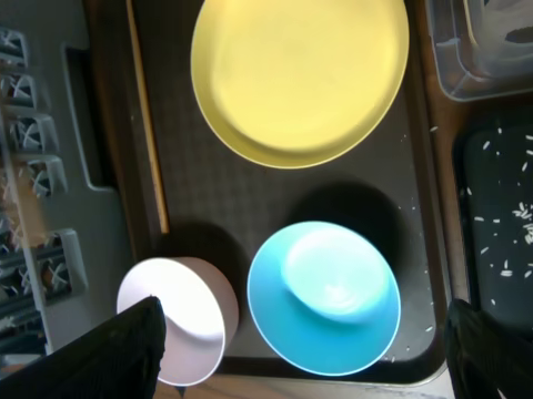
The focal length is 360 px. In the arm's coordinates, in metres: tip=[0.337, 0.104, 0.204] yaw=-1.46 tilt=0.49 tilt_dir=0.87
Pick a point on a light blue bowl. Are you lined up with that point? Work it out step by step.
Light blue bowl: pixel (321, 288)
Where the gripper would land: (390, 221)
Offset right in the image: about -0.057 m
Offset up in the image: about -0.063 m
Image right, in the arm's axes = (cos(yaw), sin(yaw)) = (cos(-1.46), sin(-1.46)) = (0.111, -0.994)
Image up, in the arm's axes = (-sin(yaw), cos(yaw)) = (0.994, 0.111)
Move = offset right * image right + offset up * image up = -0.057 * (0.111, -0.994) + (-0.063) * (0.994, 0.111) = (-0.069, 0.050) m
Goal = tip + move = (0.337, 0.104) + (-0.069, 0.050) = (0.268, 0.154) m
Distance to move = sqrt((-0.069)^2 + 0.050^2) = 0.085 m
Lined up (within 0.02 m)? 0.085 >= 0.02, so no
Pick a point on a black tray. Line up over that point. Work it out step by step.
Black tray: pixel (234, 200)
Where the gripper would land: (390, 221)
Offset right in the image: about -0.143 m
Offset up in the image: about 0.012 m
Image right, in the arm's axes = (cos(yaw), sin(yaw)) = (cos(-1.46), sin(-1.46)) = (0.111, -0.994)
Image up, in the arm's axes = (-sin(yaw), cos(yaw)) = (0.994, 0.111)
Move = offset right * image right + offset up * image up = -0.143 * (0.111, -0.994) + 0.012 * (0.994, 0.111) = (-0.004, 0.143) m
Goal = tip + move = (0.337, 0.104) + (-0.004, 0.143) = (0.333, 0.247) m
Distance to move = sqrt((-0.004)^2 + 0.143^2) = 0.143 m
Lined up before moving (within 0.02 m)? 0.143 >= 0.02, so no
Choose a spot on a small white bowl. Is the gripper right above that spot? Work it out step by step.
Small white bowl: pixel (195, 353)
Where the gripper would land: (390, 221)
Offset right in the image: about -0.182 m
Offset up in the image: about -0.141 m
Image right, in the arm's axes = (cos(yaw), sin(yaw)) = (cos(-1.46), sin(-1.46)) = (0.111, -0.994)
Image up, in the arm's axes = (-sin(yaw), cos(yaw)) = (0.994, 0.111)
Move = offset right * image right + offset up * image up = -0.182 * (0.111, -0.994) + (-0.141) * (0.994, 0.111) = (-0.160, 0.165) m
Goal = tip + move = (0.337, 0.104) + (-0.160, 0.165) = (0.177, 0.269) m
Distance to move = sqrt((-0.160)^2 + 0.165^2) = 0.230 m
Lined up (within 0.02 m)? 0.230 >= 0.02, so no
